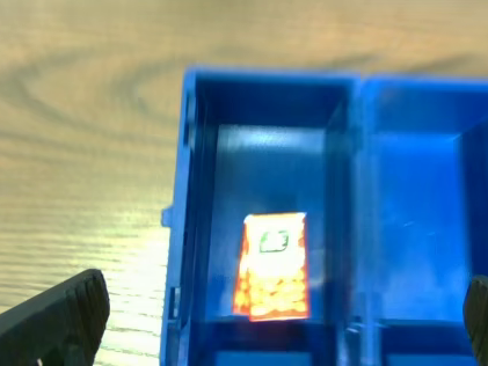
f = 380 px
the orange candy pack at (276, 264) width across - 40 millimetres
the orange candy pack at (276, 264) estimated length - 60 millimetres
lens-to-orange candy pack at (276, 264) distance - 215 millimetres
